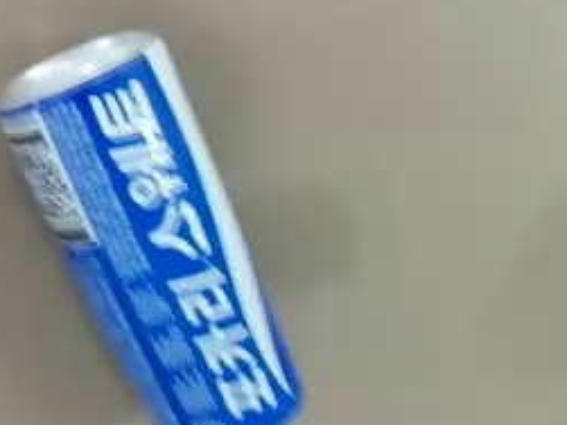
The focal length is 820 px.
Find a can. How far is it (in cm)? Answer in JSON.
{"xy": [98, 120], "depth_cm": 21.3}
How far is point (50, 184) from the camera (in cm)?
22.5
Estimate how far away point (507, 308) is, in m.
0.36
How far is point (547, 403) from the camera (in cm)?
39.3
